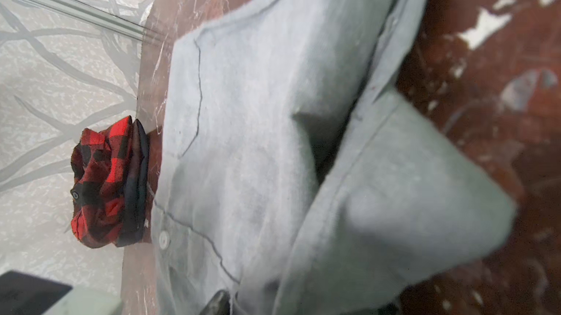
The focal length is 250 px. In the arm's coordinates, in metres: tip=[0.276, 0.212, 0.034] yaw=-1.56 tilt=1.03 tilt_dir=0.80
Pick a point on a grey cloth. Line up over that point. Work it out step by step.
Grey cloth: pixel (325, 239)
Going straight down, the gripper lands at: (338, 287)
Error right in the picture ≈ 0.027 m, after correcting for the viewing angle (in raw pixels, the point is left of the landing spot)
Error up in the picture ≈ 0.025 m
Picture right, in the arm's axes = (cos(yaw), sin(yaw)) = (cos(-1.56), sin(-1.56)) = (0.011, -1.000)
Picture up, in the arm's axes = (-sin(yaw), cos(yaw)) = (1.000, 0.011)
Move = error right × picture right + error up × picture up = 0.027 × (0.011, -1.000) + 0.025 × (1.000, 0.011) = (0.025, -0.027) m
Target = tip + move = (0.276, 0.212) + (0.025, -0.027) = (0.301, 0.185) m
Distance to move = √(0.025² + (-0.027)²) = 0.037 m
Lined up before the move (within 0.02 m)? 0.037 ≥ 0.02, so no
